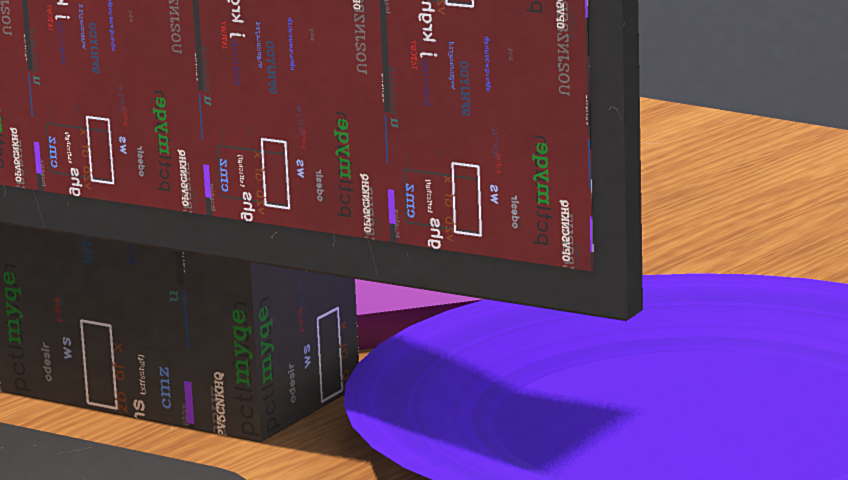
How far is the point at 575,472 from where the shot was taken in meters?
0.838

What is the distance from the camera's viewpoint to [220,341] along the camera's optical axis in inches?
34.67

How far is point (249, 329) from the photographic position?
87.3 centimetres

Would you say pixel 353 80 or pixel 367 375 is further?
pixel 367 375

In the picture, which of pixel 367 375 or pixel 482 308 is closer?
pixel 367 375

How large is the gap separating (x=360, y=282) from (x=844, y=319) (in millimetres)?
199

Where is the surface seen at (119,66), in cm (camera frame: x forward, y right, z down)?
(70.0, -8.1, -4.6)

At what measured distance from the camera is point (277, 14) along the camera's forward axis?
66.8cm

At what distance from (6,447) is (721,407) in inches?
9.35

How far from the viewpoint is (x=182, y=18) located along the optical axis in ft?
2.246

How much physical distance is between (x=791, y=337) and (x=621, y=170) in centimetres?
33.0

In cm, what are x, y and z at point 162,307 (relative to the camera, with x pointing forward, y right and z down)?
(89.0, -8.8, 2.3)

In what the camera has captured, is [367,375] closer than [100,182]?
No

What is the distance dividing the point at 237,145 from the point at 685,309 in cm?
31.6

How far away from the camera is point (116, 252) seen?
894 millimetres

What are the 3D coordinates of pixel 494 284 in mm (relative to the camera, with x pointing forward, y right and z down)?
(655, 17, 11)

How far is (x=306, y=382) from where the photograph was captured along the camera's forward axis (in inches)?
35.53

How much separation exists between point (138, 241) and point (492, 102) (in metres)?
0.124

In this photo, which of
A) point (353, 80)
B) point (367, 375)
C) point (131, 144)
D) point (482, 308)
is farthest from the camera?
point (482, 308)

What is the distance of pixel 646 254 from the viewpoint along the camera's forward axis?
106.8 cm

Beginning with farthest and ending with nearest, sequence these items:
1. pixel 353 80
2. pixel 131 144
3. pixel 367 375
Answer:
pixel 367 375 > pixel 131 144 > pixel 353 80

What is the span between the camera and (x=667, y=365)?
92.9 centimetres

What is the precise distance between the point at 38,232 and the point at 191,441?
9.2cm
